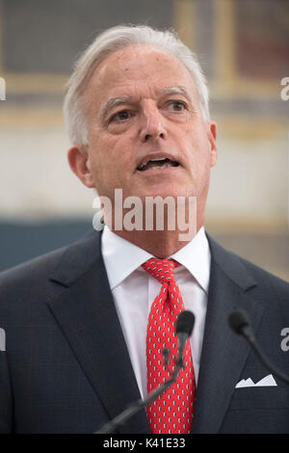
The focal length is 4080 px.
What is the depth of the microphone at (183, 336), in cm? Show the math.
Edge pixels: (190, 311), (177, 365)
Real size parallel to the image plane ≈ 5.7 cm
Size in pixels = √((190 - 177)² + (365 - 311)²) = 56 px
Depth = focal length × real size / size in pixels = 4080 × 5.7 / 56 = 415.3 cm
